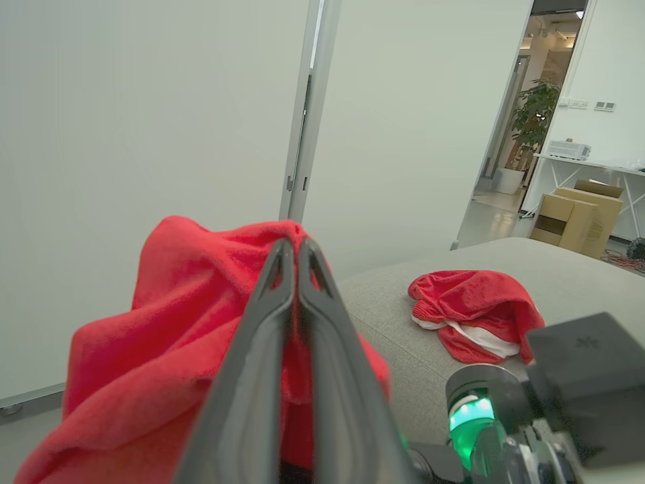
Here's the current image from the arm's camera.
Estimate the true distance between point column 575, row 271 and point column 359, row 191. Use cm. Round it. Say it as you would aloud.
sixty-one centimetres

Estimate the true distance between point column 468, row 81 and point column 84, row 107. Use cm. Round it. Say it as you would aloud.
one hundred fourteen centimetres

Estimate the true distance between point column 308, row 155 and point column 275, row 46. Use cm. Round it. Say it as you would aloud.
twenty-six centimetres

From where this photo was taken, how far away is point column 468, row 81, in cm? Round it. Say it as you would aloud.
one hundred thirteen centimetres

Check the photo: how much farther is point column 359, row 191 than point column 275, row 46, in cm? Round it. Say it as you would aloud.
thirty-four centimetres

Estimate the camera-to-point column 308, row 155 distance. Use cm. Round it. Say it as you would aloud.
eighty-one centimetres

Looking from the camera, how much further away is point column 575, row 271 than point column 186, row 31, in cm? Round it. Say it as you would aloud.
forty-two centimetres

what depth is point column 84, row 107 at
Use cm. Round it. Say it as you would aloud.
forty-six centimetres

